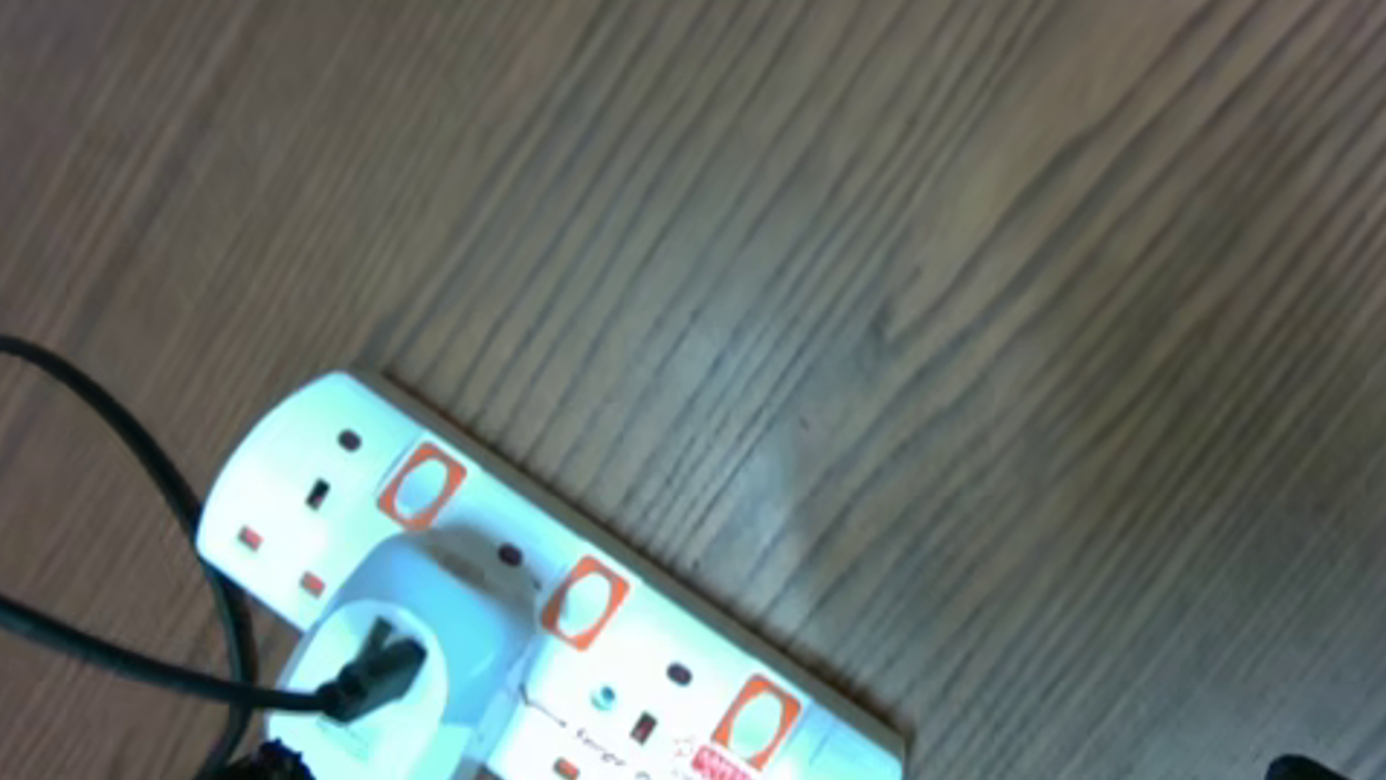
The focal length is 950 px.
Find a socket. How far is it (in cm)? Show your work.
Pixel: (677, 740)
Endpoints: (487, 765), (636, 558)
Size in pixels = √((636 − 487)² + (765 − 558)²) = 255 px
Actual size ≈ 6.7 cm
Distance = focal length × actual size ÷ size in pixels = 950 × 6.7 ÷ 255 = 25.0 cm
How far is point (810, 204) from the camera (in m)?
0.25
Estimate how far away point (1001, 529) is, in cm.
25.0
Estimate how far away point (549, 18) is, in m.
0.26
